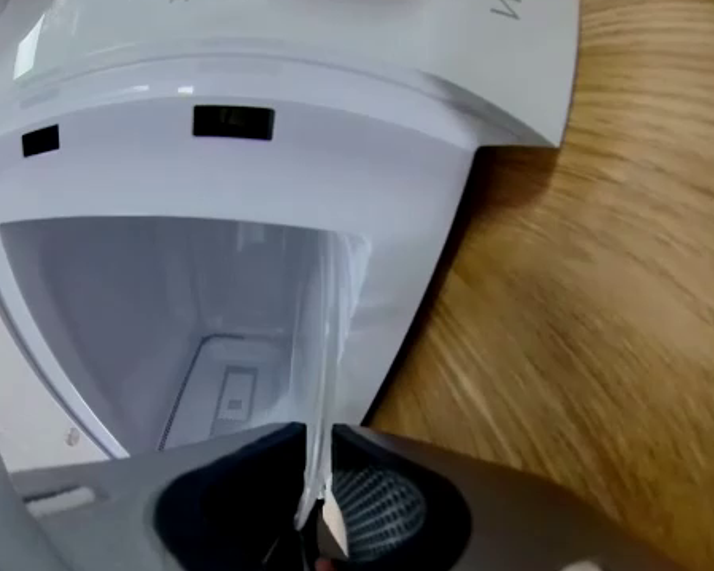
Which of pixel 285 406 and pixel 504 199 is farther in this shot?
pixel 285 406

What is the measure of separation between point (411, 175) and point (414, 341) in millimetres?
85

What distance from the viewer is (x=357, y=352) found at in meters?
0.110

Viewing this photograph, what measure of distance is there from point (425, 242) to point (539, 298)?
42 mm

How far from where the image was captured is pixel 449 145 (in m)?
0.069

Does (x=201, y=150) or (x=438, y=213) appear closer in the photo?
(x=201, y=150)

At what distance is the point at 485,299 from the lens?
0.085 meters

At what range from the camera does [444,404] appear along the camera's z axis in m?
0.096

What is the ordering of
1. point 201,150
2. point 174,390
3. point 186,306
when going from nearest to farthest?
point 201,150 < point 174,390 < point 186,306

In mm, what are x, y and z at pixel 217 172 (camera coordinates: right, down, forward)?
(-40, -34, 60)

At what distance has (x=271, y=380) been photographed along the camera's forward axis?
338mm

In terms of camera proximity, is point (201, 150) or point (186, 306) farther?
point (186, 306)

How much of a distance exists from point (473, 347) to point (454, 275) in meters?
0.032

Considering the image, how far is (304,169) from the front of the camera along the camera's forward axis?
0.066m

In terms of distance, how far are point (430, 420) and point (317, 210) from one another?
0.341 ft

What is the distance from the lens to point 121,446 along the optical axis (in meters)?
0.121

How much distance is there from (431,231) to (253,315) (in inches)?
14.16

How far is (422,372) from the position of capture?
0.117 m

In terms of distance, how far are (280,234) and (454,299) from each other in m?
0.278

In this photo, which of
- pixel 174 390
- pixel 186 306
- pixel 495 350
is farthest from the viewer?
pixel 186 306

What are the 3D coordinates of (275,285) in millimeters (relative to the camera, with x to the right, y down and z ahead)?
(-127, -1, 363)

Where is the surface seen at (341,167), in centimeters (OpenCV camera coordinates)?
(-0.4, -3.5, 6.9)

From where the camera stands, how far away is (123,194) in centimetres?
5.4
